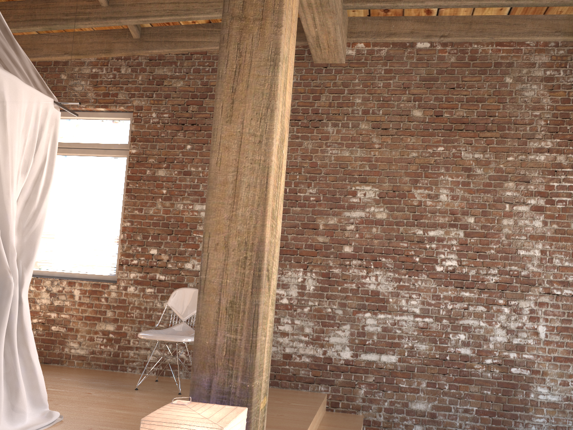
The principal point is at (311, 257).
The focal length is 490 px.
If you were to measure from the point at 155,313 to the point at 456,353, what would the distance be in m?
2.93

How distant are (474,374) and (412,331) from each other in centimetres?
67

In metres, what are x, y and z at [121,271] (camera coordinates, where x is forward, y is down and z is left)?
(5.03, 0.14, 1.93)

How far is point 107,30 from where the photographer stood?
515cm

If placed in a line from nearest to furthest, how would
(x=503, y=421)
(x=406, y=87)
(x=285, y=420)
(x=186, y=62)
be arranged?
(x=285, y=420), (x=503, y=421), (x=406, y=87), (x=186, y=62)

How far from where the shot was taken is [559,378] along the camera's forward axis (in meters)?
4.35

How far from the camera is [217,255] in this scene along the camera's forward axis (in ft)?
7.02

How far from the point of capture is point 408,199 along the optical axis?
15.2ft

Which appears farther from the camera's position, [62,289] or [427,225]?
[62,289]

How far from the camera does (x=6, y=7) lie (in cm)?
467

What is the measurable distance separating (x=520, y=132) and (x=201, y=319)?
145 inches

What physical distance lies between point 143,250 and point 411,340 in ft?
9.14

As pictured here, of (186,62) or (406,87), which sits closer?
(406,87)

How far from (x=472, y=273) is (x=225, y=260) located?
9.90 ft

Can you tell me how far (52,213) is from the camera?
5.28m

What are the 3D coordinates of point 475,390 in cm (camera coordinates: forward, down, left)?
(445, 120, -149)

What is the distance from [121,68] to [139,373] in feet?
10.4

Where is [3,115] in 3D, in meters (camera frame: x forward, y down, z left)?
(2.80, -0.81, 1.75)

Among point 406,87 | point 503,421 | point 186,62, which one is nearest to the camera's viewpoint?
point 503,421

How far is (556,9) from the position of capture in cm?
441

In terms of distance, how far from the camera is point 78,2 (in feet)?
14.9

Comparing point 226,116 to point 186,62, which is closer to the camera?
point 226,116

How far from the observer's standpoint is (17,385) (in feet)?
9.75
